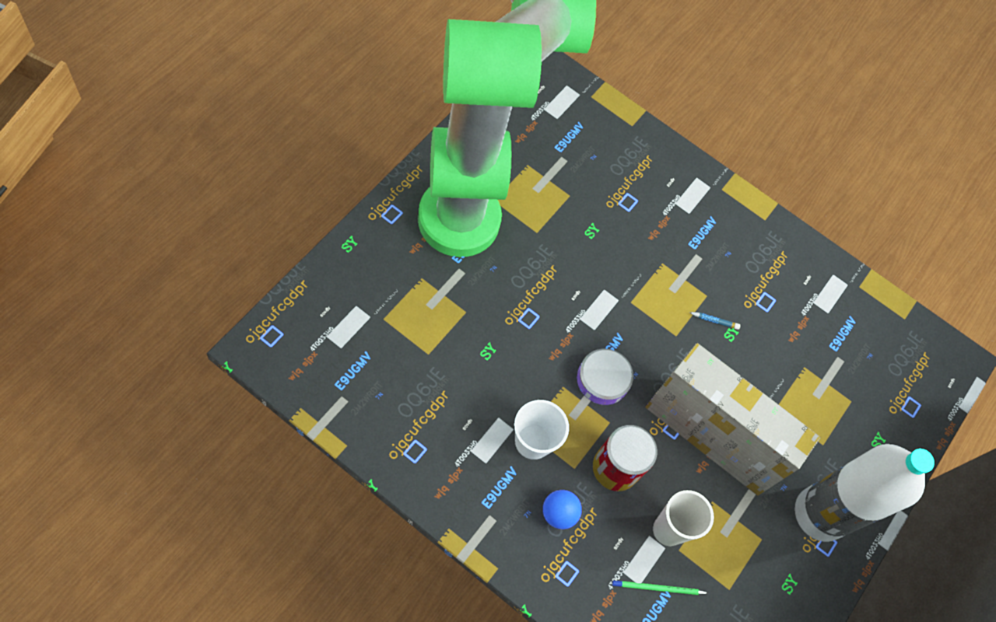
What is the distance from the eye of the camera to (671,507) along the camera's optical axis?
150.8cm

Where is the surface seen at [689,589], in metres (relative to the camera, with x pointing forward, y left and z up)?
(1.504, -0.284, -0.413)

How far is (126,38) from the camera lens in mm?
2492

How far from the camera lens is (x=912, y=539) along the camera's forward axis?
200.9 cm

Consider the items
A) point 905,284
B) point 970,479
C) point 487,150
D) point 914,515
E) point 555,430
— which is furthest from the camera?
point 905,284

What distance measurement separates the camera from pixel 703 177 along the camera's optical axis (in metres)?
1.81

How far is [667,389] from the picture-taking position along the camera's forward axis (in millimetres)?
1522

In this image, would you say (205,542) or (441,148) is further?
(205,542)

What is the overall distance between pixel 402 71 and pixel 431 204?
98.4cm

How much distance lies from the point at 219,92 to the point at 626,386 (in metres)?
1.40

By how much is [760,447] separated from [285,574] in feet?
3.41

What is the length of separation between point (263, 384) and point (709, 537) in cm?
72.0

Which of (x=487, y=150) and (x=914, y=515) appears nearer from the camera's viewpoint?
(x=487, y=150)

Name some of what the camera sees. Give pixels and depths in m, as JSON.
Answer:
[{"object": "pen", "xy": [717, 320], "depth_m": 1.688}, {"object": "cup", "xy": [540, 429], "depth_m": 1.578}]

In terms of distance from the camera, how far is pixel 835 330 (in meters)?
1.72

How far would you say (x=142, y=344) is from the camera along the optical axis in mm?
2187

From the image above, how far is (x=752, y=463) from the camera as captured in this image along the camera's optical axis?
4.972 ft

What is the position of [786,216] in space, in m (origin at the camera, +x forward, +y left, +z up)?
(1.798, -0.510, 0.167)
